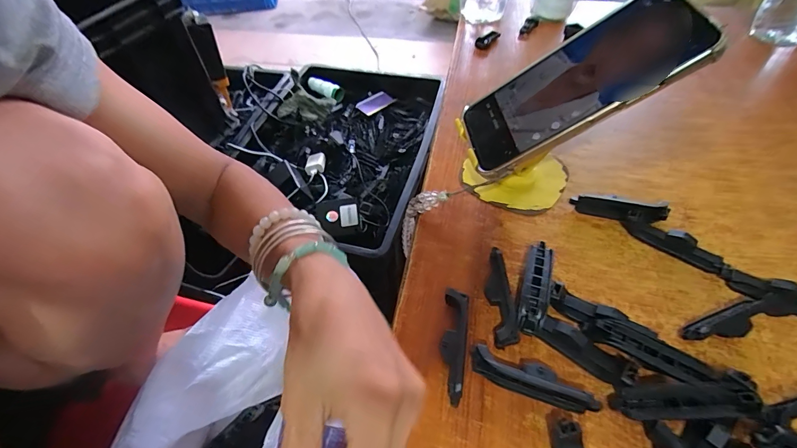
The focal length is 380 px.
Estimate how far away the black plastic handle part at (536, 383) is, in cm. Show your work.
Edges: (471, 358), (600, 404)
True size ≈ 8.5 cm
Size in pixels = √((600 - 471)² + (404 - 358)²) = 137 px
Depth = focal length × true size / size in pixels = 380 × 8.5 / 137 = 23.6 cm
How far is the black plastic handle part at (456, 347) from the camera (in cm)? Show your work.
Edges: (460, 291), (450, 405)
True size ≈ 7.5 cm
Size in pixels = √((460 - 450)² + (405 - 291)²) = 114 px
Depth = focal length × true size / size in pixels = 380 × 7.5 / 114 = 25.0 cm
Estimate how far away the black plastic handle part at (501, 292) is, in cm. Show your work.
Edges: (493, 247), (512, 345)
True size ≈ 7.1 cm
Size in pixels = √((512 - 493)² + (345 - 247)²) = 100 px
Depth = focal length × true size / size in pixels = 380 × 7.1 / 100 = 27.0 cm
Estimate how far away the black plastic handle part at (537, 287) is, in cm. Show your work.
Edges: (539, 241), (531, 334)
True size ≈ 6.7 cm
Size in pixels = √((539 - 531)² + (334 - 241)²) = 93 px
Depth = focal length × true size / size in pixels = 380 × 6.7 / 93 = 27.4 cm
